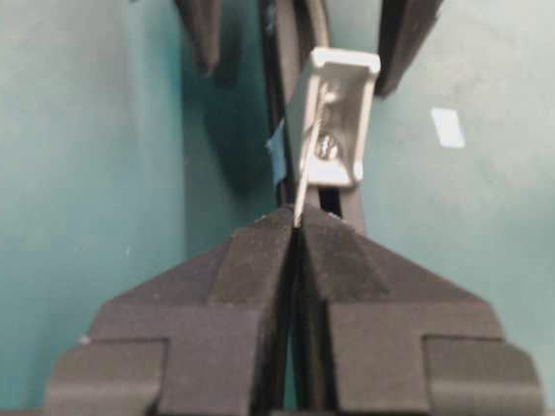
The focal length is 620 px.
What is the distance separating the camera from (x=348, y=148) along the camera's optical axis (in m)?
0.181

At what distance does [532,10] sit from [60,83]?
0.224 metres

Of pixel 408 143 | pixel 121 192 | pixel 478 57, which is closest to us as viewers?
pixel 121 192

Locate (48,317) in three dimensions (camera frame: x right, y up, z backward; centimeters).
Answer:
(-4.0, -1.9, -10.9)

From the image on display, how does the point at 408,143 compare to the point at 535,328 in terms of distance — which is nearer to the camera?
the point at 535,328

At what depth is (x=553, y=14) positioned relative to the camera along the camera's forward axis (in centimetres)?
30.5

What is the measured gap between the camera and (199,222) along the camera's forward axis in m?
0.206

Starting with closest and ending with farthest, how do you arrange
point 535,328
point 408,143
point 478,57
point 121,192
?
1. point 535,328
2. point 121,192
3. point 408,143
4. point 478,57

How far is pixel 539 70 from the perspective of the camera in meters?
0.282

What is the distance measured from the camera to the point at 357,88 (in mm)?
175

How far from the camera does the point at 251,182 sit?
8.59 inches

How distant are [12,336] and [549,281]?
8.8cm

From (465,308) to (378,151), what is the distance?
0.176m

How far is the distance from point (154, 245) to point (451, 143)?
126 mm

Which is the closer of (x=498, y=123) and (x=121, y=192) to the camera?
(x=121, y=192)

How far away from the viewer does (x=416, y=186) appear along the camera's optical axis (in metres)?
0.235

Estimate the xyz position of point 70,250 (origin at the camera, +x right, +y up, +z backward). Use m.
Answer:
(-0.043, -0.009, -0.131)

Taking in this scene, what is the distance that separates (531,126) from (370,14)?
84 millimetres

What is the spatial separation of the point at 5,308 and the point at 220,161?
127mm

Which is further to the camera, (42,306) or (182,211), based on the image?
(182,211)

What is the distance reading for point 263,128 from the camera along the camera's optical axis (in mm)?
231

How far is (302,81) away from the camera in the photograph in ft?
0.568

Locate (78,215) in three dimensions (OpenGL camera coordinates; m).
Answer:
(-0.063, -0.002, -0.197)
